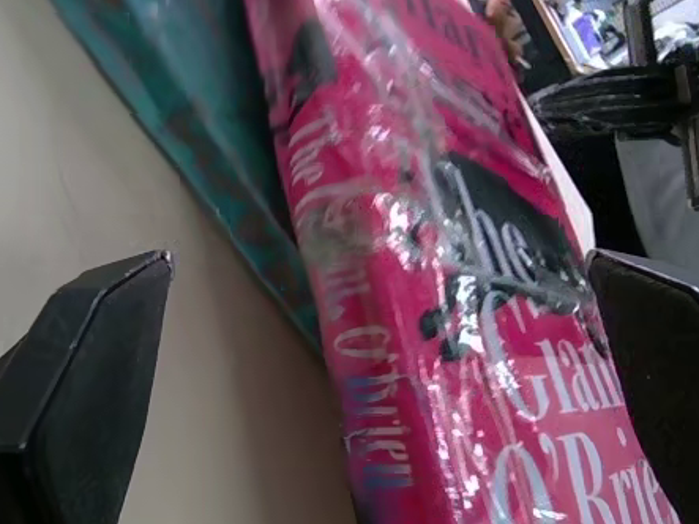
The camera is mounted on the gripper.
> Report the depth value at the surface at (x=371, y=122). Give it in cm. Roughly is fine. Write numbers in words.
eighteen centimetres
> Report the depth value at the surface at (x=65, y=149). Give it in cm. Roughly is fine. Write numbers in words.
fifteen centimetres
> Report the depth value at the surface at (x=453, y=245). Give it in cm. Roughly is fine. Write numbers in words.
nineteen centimetres
> Report the depth value at the surface at (x=303, y=283). Give it in cm. Roughly is fine. Write numbers in words.
nineteen centimetres
> Report the depth value at the surface at (x=603, y=303). Give it in cm. Roughly is fine. Write numbers in words.
ten centimetres
> Report the depth value at the surface at (x=583, y=348). Give it in cm. Roughly is fine. Write numbers in words.
twenty-three centimetres
> Straight-line distance, the surface at (x=453, y=245) to the surface at (x=65, y=149)? Give it in cm. Roughly is fine. Write numbers in words.
eleven centimetres
